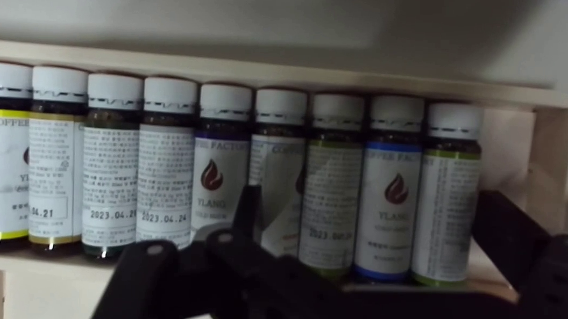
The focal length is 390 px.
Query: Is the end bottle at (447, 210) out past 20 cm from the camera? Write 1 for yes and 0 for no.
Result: 0
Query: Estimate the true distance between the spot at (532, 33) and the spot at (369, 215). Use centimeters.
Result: 10.8 cm.
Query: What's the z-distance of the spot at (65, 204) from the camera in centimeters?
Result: 17.0 cm.
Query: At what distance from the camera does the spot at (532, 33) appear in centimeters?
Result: 16.9 cm.
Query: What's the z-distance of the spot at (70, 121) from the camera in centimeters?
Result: 16.6 cm.
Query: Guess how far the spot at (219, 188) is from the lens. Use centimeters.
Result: 16.0 cm.
